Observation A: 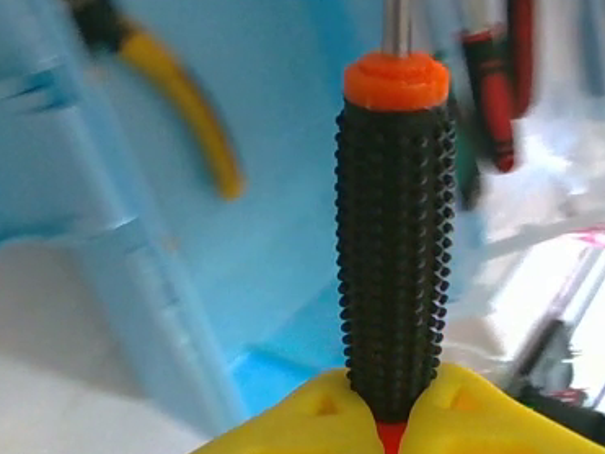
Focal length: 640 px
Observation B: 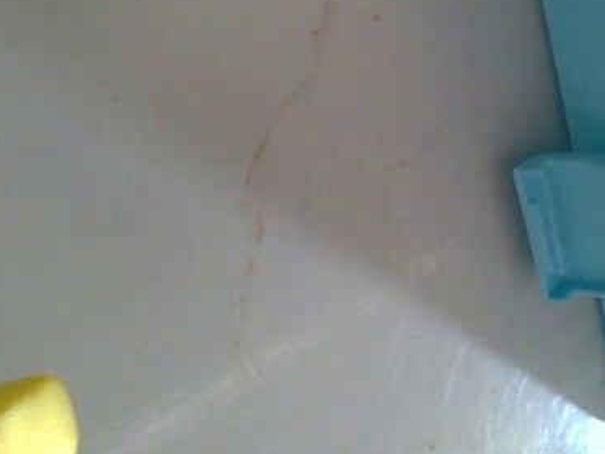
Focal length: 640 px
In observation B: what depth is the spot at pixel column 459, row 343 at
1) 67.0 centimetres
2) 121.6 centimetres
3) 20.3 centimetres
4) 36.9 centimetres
3)
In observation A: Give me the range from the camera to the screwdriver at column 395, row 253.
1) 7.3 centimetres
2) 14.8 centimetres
1)
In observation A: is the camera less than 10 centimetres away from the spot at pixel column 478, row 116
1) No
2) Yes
1)
